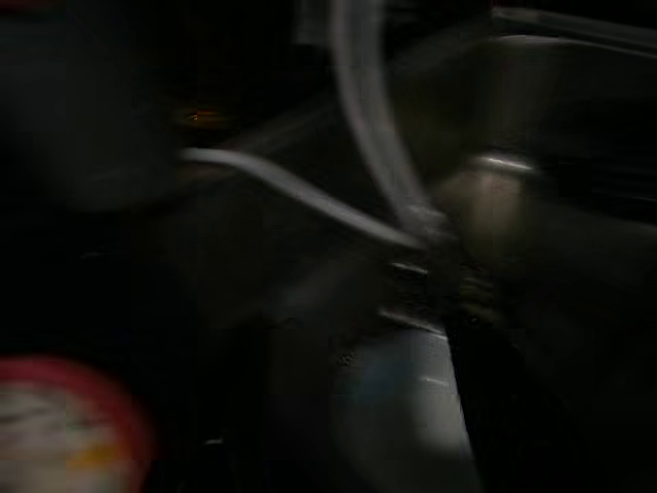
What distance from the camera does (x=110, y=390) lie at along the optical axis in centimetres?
19.3

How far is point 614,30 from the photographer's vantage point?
45.3 cm

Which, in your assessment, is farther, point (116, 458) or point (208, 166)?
point (208, 166)

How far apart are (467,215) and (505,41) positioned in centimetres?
21.1

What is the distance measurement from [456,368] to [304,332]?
0.360 metres

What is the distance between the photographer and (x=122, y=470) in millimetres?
173

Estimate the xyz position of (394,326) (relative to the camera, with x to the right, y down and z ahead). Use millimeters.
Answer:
(66, 87, 453)

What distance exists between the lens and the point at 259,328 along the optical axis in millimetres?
96

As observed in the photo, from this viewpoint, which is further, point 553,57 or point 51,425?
point 553,57

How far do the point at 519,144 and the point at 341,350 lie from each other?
356mm

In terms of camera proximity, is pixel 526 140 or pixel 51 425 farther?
pixel 526 140

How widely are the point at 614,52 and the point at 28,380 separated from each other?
58.5 centimetres

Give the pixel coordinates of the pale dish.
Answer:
(406, 412)

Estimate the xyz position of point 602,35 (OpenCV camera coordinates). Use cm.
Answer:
(29.7, -23.4, 45.8)

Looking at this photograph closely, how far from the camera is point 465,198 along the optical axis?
0.553 meters

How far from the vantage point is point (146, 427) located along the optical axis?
0.194 m

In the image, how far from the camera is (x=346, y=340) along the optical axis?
1.456ft

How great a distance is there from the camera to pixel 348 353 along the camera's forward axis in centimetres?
42.9
